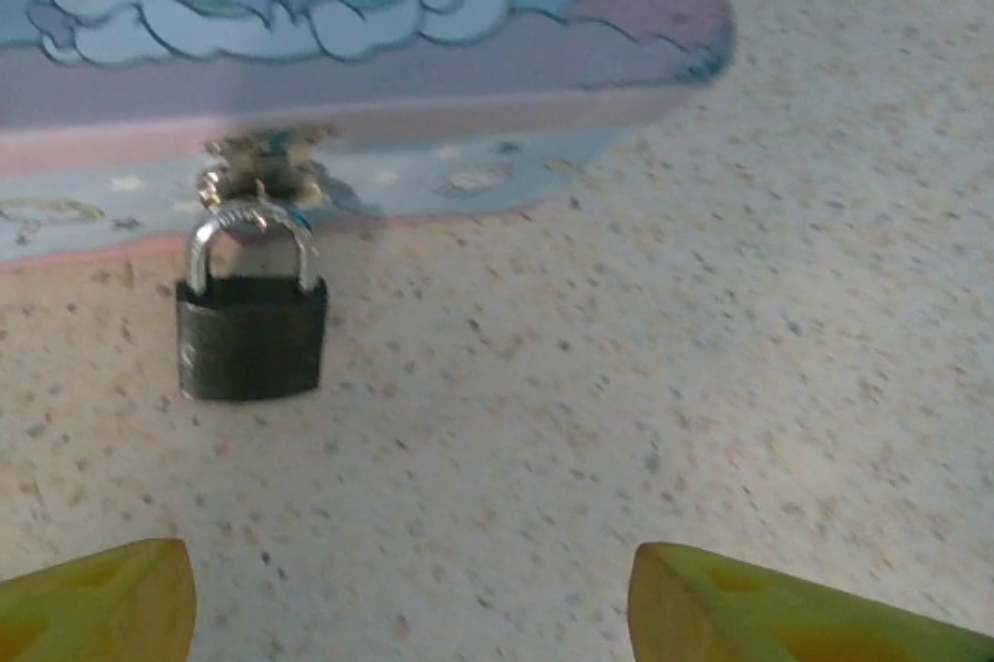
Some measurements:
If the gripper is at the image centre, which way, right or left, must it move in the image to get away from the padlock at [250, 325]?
Right.
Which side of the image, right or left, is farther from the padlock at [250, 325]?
Right.
